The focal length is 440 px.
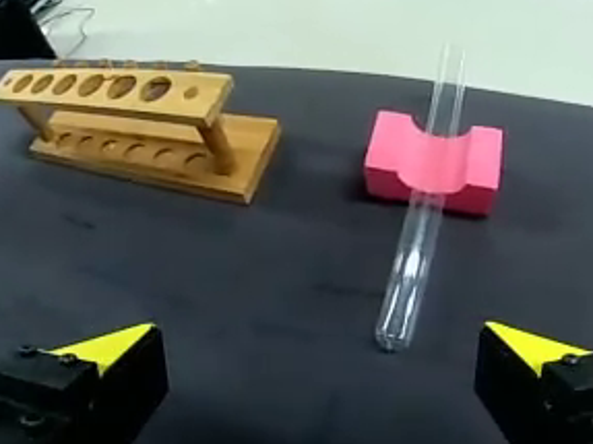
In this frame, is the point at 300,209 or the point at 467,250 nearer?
the point at 467,250

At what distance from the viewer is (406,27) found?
161.5 centimetres

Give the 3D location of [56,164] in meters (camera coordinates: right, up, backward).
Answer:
(-0.222, 0.048, -0.357)

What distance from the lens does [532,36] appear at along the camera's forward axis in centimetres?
148.5

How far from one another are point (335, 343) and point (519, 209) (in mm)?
142

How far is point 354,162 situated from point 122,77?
0.17 metres

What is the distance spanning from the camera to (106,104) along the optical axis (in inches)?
9.87

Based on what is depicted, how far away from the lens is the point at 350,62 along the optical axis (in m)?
1.55

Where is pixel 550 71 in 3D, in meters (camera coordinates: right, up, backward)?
(0.953, 0.554, -1.372)

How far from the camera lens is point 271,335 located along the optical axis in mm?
243

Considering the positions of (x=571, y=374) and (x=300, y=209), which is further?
(x=300, y=209)

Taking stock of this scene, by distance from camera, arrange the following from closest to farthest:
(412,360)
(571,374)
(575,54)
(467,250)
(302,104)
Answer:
1. (571,374)
2. (412,360)
3. (467,250)
4. (302,104)
5. (575,54)

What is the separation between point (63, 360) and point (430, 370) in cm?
18.9

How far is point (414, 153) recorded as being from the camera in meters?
0.26

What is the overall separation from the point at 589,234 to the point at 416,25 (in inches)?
64.36

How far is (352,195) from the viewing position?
0.28 metres

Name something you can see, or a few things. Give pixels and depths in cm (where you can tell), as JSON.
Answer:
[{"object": "wooden rack", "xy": [137, 129]}, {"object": "test tube", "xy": [416, 242], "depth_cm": 24.5}, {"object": "pink block", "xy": [474, 164], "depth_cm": 23.5}]

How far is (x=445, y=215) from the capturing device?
0.857 feet
